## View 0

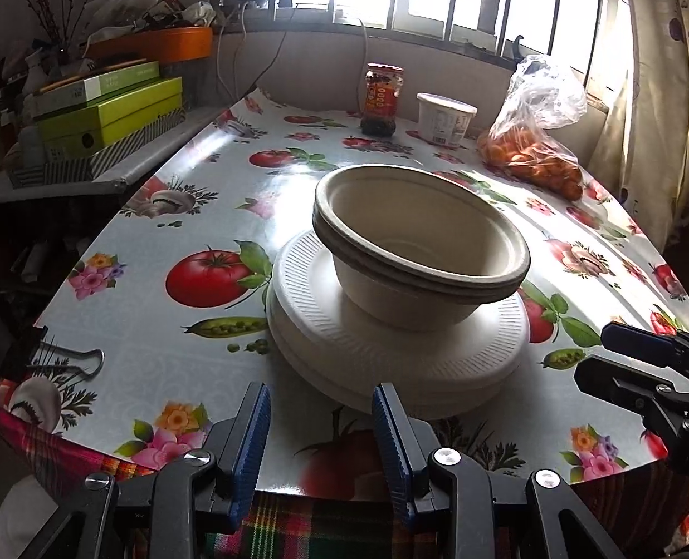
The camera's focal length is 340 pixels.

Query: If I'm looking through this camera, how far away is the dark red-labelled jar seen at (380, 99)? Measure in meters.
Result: 0.547 metres.
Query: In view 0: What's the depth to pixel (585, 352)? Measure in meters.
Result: 0.229 metres.
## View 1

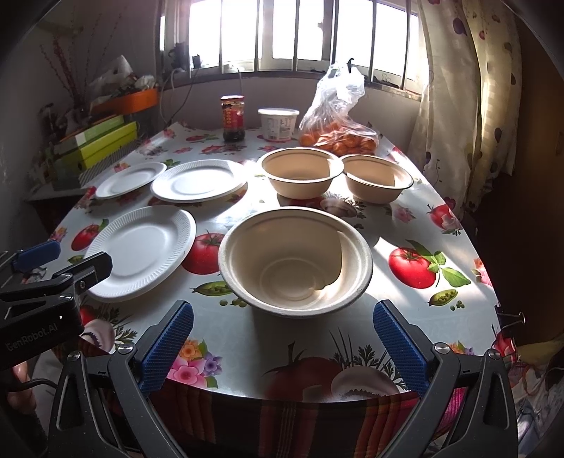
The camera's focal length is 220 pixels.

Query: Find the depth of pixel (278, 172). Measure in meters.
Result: 0.358 metres.
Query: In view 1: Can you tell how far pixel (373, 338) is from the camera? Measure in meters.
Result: 0.166 metres.
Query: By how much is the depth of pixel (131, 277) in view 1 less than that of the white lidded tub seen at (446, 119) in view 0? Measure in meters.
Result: 0.364 metres.
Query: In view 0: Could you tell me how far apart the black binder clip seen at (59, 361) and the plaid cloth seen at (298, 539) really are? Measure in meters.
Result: 0.189 metres.
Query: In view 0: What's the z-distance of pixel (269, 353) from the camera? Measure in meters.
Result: 0.198 metres.
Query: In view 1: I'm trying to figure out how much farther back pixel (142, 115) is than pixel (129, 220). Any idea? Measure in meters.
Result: 0.348 metres.
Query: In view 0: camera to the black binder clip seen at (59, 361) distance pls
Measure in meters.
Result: 0.165 metres.
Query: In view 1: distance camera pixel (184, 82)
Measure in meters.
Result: 0.638 metres.
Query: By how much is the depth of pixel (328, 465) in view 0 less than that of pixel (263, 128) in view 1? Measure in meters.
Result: 0.423 metres.
